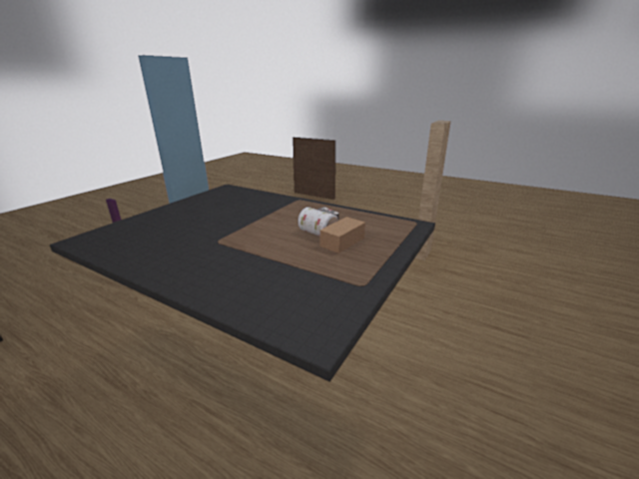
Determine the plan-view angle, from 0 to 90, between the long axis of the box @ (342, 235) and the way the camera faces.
40°.
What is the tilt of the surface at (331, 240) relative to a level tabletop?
90°.
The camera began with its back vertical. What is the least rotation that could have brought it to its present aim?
26°.
